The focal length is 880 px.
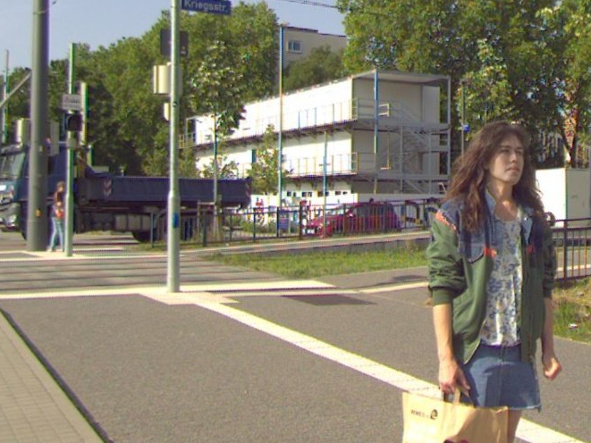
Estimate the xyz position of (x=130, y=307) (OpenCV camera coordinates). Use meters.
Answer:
(-1.82, 0.92, 10.28)

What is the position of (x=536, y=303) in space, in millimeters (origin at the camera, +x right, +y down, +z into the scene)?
(949, 312, 3381)

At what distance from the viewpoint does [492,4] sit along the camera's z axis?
211ft

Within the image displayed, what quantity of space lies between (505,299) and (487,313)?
0.29 ft

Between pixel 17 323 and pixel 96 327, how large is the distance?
2.63 ft

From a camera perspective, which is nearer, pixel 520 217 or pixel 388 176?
pixel 520 217

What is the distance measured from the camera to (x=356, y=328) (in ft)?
30.2

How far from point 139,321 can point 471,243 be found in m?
6.62

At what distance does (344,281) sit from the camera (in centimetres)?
1389

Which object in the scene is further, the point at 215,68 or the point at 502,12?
the point at 502,12

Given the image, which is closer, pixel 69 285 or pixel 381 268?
pixel 69 285

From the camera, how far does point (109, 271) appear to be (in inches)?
624

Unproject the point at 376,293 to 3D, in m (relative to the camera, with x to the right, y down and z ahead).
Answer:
(1.16, 0.97, 12.40)

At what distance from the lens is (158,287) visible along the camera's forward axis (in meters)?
12.7

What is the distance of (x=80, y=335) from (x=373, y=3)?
5586 centimetres

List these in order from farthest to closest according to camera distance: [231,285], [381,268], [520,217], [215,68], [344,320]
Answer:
[215,68]
[381,268]
[231,285]
[344,320]
[520,217]

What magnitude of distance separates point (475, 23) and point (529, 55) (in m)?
4.46

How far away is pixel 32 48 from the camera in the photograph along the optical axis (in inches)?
919

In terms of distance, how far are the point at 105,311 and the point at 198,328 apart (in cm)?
156

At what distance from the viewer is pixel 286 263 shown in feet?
58.3

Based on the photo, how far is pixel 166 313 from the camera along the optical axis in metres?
9.98

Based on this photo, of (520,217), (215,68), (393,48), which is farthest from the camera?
(393,48)

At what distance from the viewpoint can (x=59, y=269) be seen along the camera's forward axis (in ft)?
53.8
